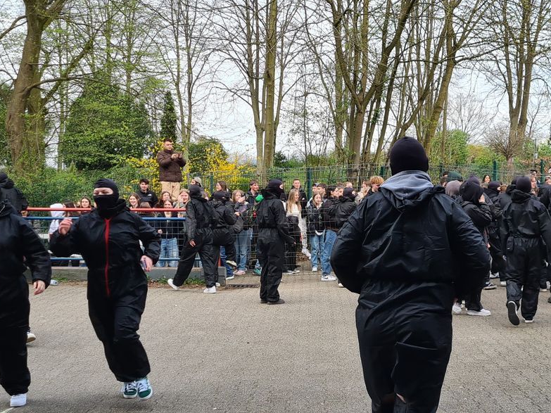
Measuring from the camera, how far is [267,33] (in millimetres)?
21001

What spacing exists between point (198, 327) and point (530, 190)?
5.07m

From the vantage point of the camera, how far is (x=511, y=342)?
29.8 feet

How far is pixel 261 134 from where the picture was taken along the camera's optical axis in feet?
103

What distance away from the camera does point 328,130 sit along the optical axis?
1225 inches

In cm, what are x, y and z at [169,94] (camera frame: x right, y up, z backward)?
(-349, 371, -2614)

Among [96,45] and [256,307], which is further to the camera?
[96,45]

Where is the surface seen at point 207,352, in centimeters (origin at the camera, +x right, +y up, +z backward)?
(-77, -169, -896)

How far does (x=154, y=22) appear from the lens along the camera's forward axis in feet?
73.3

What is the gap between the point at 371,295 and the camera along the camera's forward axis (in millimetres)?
4087

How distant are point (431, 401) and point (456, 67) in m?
19.9

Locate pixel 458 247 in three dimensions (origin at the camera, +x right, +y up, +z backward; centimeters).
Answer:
(98, -22, -402)

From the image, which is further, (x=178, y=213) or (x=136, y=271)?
(x=178, y=213)

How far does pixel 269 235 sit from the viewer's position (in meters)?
12.7

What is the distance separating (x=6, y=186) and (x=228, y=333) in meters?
6.18

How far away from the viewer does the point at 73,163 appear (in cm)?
3098

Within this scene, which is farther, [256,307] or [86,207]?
[86,207]

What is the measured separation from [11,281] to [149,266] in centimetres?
110

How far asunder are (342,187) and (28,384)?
34.9ft

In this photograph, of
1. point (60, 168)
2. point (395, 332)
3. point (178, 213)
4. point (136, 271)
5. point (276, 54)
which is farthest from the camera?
point (60, 168)

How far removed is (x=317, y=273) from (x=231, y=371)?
885 cm

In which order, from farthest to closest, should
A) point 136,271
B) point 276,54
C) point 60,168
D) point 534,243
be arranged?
point 60,168 → point 276,54 → point 534,243 → point 136,271

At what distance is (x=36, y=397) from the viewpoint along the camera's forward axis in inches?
277
